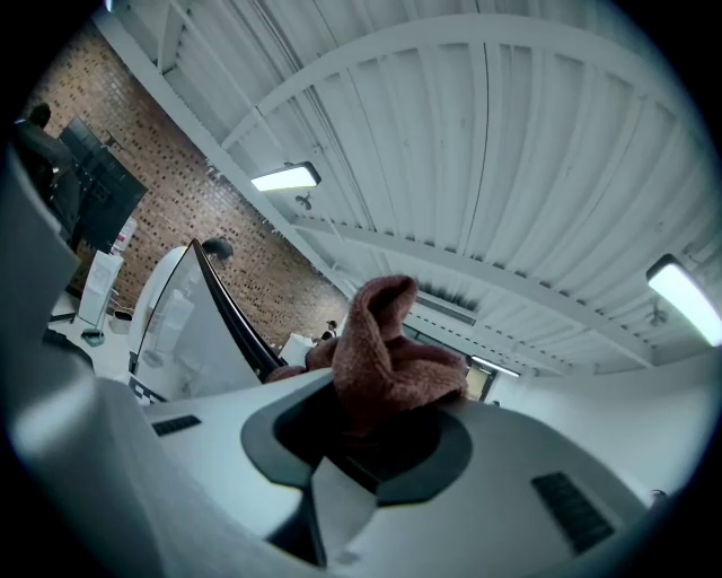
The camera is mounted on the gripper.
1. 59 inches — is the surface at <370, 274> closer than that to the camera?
no
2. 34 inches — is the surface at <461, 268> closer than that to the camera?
no
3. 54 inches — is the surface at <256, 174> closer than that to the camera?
no
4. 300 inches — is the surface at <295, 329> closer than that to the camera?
yes
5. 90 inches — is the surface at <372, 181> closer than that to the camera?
yes
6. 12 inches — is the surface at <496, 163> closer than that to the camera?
no
